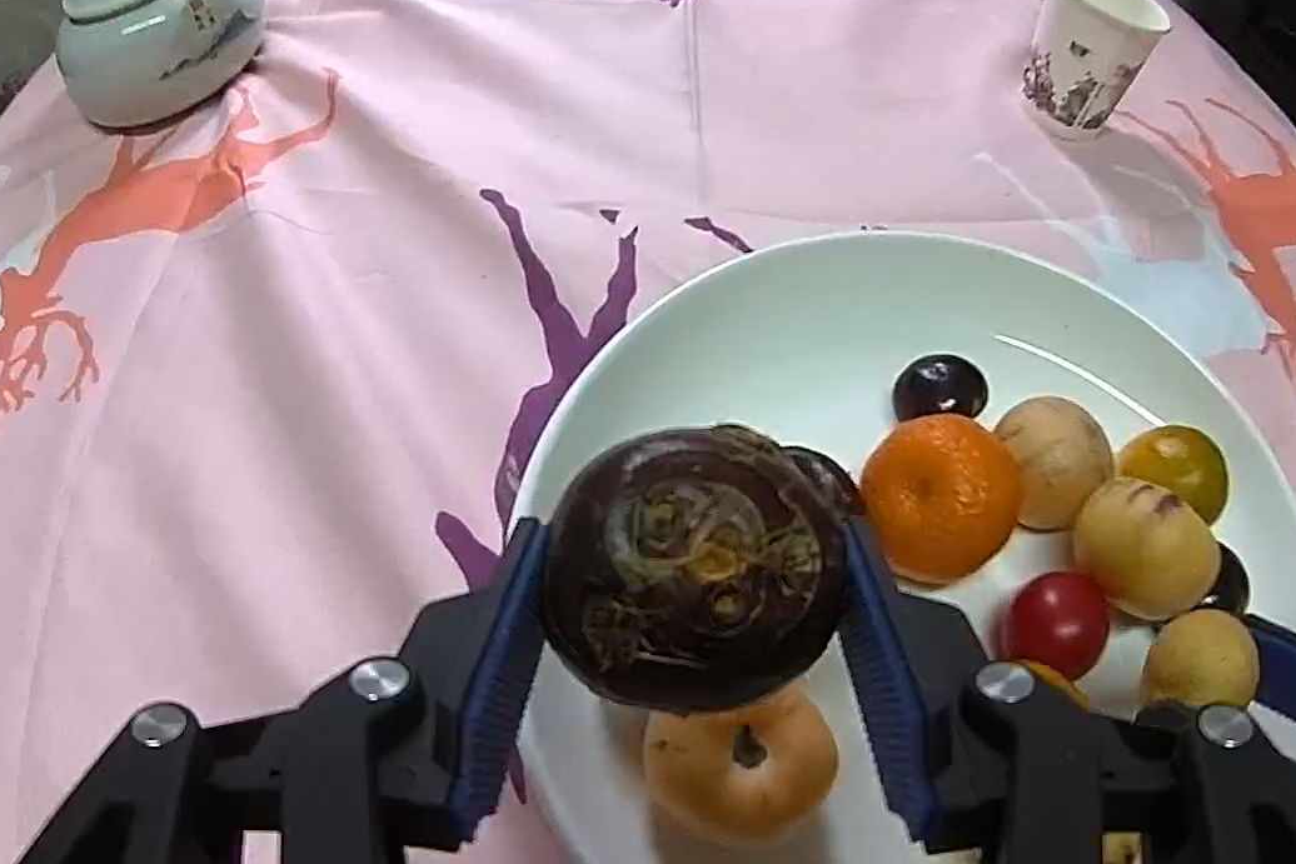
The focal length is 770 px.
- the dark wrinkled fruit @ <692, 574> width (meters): 0.043
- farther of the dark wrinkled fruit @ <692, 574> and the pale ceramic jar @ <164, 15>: pale ceramic jar
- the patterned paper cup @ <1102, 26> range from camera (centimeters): 31.7
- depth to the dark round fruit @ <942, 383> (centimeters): 23.3
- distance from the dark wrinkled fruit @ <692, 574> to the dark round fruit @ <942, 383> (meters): 0.156
